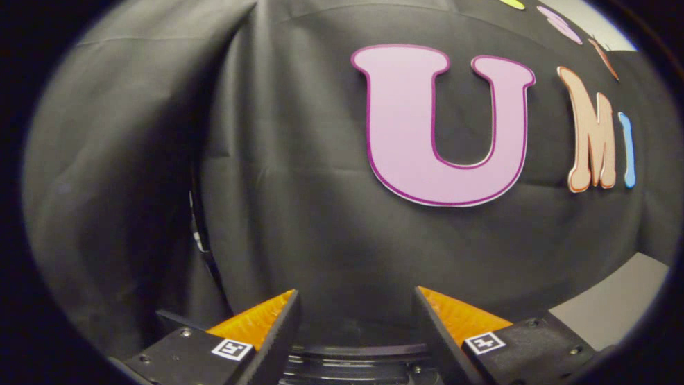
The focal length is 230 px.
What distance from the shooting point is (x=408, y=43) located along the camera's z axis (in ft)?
0.869

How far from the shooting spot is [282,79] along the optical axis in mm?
294

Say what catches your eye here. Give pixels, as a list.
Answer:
- washer (354, 372)

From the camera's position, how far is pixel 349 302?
0.336 m

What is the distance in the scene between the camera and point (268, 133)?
307 millimetres

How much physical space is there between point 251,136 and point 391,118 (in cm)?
20.2

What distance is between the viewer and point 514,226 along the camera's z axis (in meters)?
0.290

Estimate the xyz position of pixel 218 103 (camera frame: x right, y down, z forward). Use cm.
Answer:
(-20.1, -16.2, 29.9)

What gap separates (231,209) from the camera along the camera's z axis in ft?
1.065

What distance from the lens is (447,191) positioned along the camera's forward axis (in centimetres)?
29.3

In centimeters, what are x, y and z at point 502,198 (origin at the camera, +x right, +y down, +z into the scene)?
(24.5, 0.8, 28.7)

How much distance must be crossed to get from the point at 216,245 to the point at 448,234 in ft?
1.207

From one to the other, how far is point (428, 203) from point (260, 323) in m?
0.270

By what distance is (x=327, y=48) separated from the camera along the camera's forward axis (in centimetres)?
28.1

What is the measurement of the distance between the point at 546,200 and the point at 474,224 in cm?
16.3
